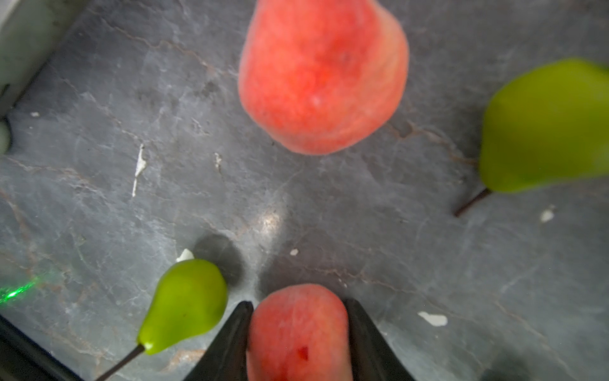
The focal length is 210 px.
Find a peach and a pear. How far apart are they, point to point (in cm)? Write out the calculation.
Peach: at (299, 326), depth ~ 7.3 cm
Pear: at (546, 115), depth ~ 4.9 cm
Gap in the image plane ~ 8.2 cm
Depth gap = 7.3 - 4.9 = 2.4 cm
Distance = sqrt(gap in the image plane**2 + depth gap**2) = sqrt(8.2**2 + 2.4**2) = 8.5 cm
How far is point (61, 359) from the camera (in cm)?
14.8
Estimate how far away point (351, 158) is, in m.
0.08
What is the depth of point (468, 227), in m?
0.08
